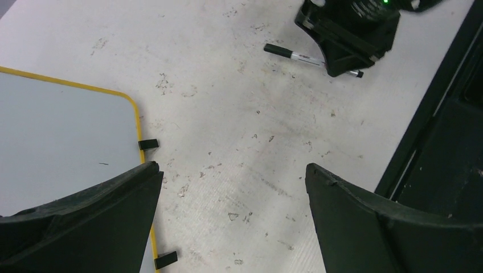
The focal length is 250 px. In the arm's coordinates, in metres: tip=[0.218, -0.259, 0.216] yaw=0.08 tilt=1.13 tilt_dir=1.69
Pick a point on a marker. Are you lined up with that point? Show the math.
Marker: at (270, 48)
Where the gripper would land if it went straight down: (249, 187)
Error right in the picture ~ 0.034 m
Error up in the picture ~ 0.211 m
Picture right, in the arm's axes = (cos(yaw), sin(yaw)) = (cos(0.08), sin(0.08)) = (0.997, 0.080)
Picture up, in the arm's axes = (-sin(yaw), cos(yaw)) = (-0.080, 0.997)
Move = error right * picture right + error up * picture up = 0.034 * (0.997, 0.080) + 0.211 * (-0.080, 0.997) = (0.017, 0.213) m
New position = tip + move = (0.218, -0.259) + (0.017, 0.213) = (0.235, -0.046) m
Length of the move = sqrt(0.017**2 + 0.213**2) = 0.214 m
Lined up (within 0.02 m)? 0.214 >= 0.02, so no
